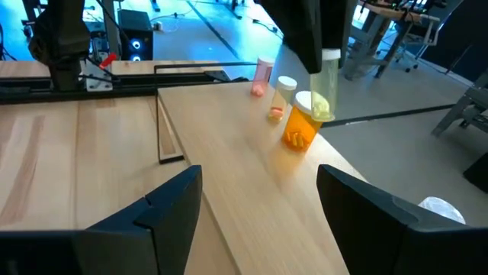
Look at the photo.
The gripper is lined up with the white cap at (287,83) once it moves 1.9 inches to the right and 0.1 inches up.
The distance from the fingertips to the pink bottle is 11.6 inches.
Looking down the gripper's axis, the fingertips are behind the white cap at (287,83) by 9.2 inches.
